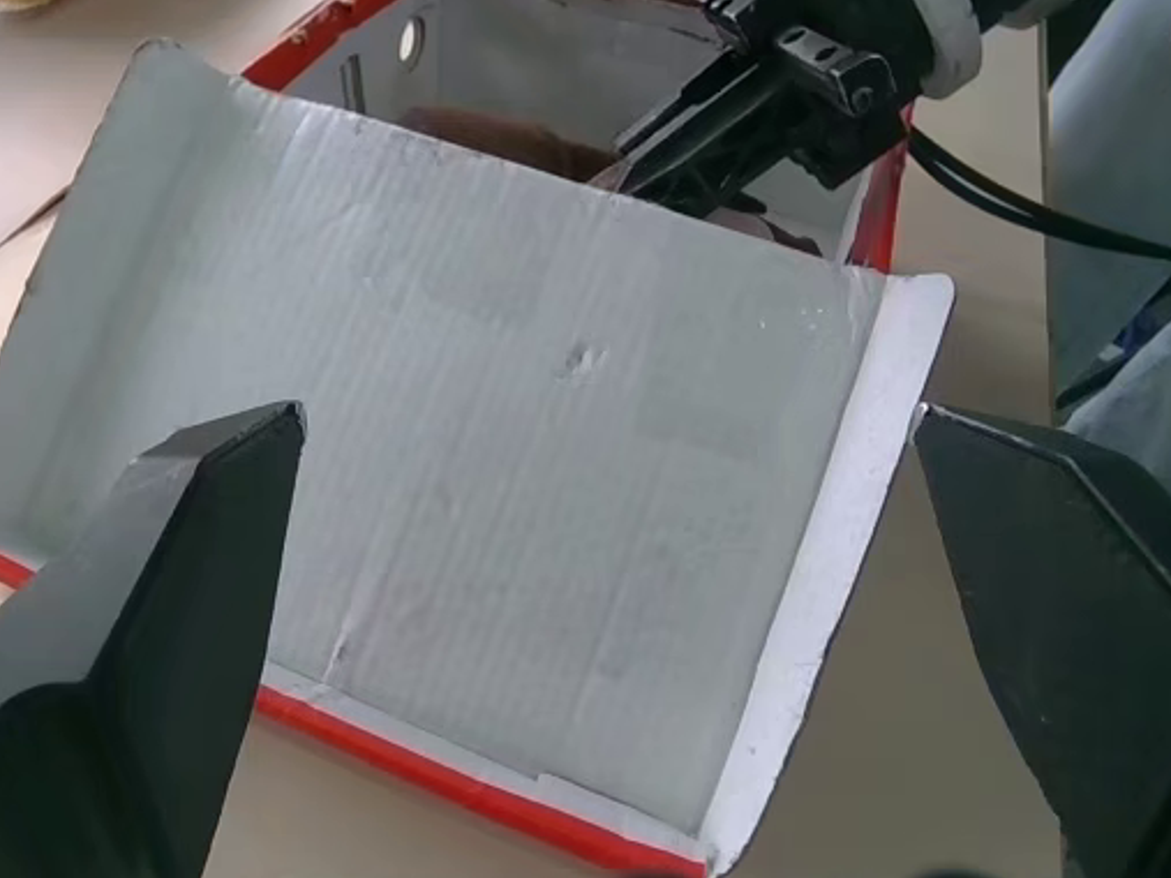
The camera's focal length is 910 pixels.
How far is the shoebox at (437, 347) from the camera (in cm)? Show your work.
True span ≈ 21.4 cm
Opposite edges: (75, 184), (867, 541)
Apparent span = √((867 − 75)² + (541 − 184)²) = 869 px
Depth = focal length × true span / apparent span = 910 × 21.4 / 869 = 22.4 cm
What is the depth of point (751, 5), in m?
0.23
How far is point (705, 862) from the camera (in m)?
0.19
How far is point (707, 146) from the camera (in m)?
0.24
